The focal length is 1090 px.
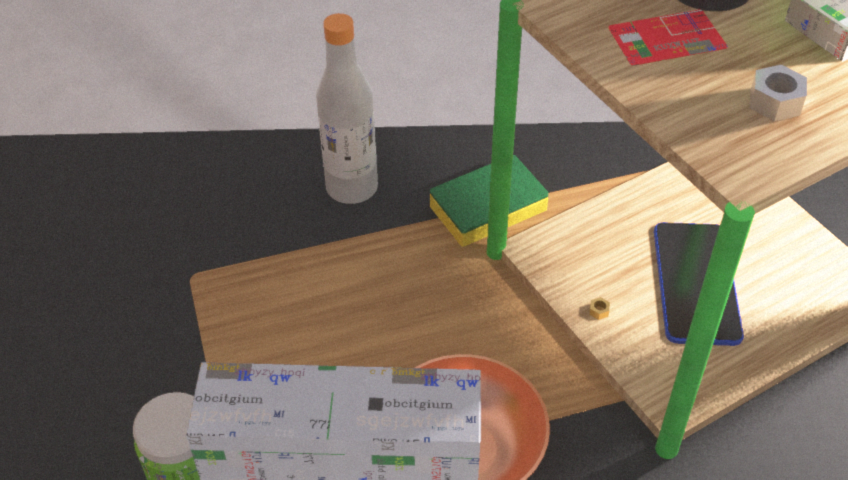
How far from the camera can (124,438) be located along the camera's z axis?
103.7cm

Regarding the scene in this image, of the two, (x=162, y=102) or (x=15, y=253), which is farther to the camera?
(x=162, y=102)

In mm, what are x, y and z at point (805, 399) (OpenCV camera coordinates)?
(371, 155, 1059)

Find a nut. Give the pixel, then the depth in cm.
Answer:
(602, 304), 111.4 cm

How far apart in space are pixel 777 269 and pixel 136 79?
1744 mm

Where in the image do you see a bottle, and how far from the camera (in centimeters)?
(346,117), 113.9 centimeters

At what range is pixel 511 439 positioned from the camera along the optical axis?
102.3 centimetres

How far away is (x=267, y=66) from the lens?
2524 mm

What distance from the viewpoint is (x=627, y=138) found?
130.4 cm

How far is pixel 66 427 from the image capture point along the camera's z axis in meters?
1.045

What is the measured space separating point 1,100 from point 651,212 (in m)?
1.757

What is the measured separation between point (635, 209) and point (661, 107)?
0.368 m

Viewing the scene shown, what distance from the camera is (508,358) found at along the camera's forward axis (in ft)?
3.588

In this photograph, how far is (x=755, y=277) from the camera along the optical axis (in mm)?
1142

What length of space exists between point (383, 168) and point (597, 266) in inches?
11.16

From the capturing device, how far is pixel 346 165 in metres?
1.192

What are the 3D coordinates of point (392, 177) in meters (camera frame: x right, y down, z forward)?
(-0.037, -0.073, 1.264)

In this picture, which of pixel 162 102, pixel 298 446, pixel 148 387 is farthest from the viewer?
pixel 162 102
